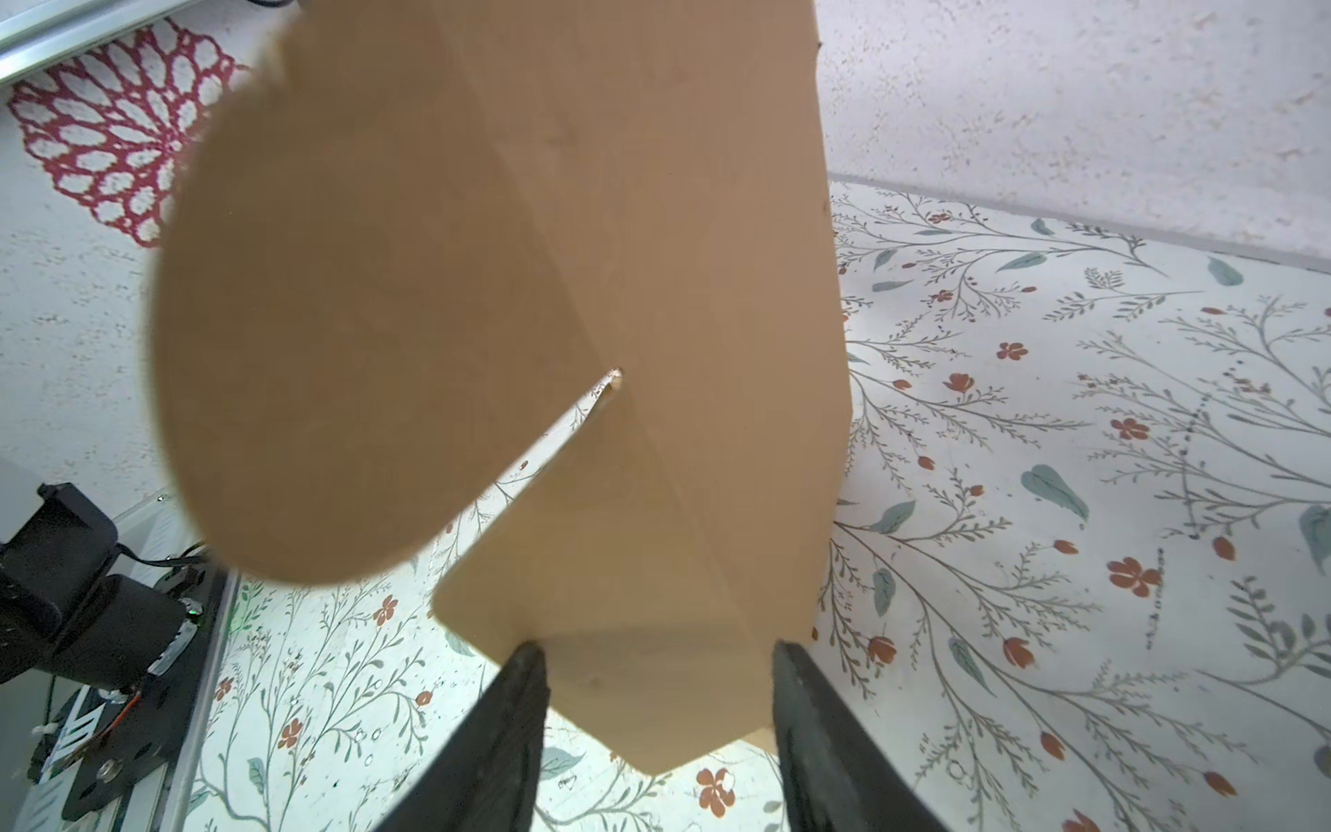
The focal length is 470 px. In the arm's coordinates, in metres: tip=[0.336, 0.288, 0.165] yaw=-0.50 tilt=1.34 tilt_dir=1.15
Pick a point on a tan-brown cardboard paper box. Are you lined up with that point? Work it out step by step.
Tan-brown cardboard paper box: at (501, 197)
Where the gripper would land if lowered vertically: (781, 831)
Offset right in the image ≈ 0.008 m, ignoring height (the point only appears left of the landing spot because of the viewpoint)
Offset up in the image ≈ 0.016 m
Image right, in the arm's axes = (cos(yaw), sin(yaw)) = (cos(-0.50), sin(-0.50)) = (0.878, -0.479)
Image up, in the arm's axes = (-sin(yaw), cos(yaw)) = (0.479, 0.878)
Move = offset right × image right + offset up × image up = 0.008 × (0.878, -0.479) + 0.016 × (0.479, 0.878) = (0.015, 0.010) m
New position = tip + move = (0.336, 0.288) + (0.015, 0.010) = (0.351, 0.298) m
Length of the move = √(0.015² + 0.010²) = 0.018 m
Lined up (within 0.02 m)? 0.018 < 0.02, so yes
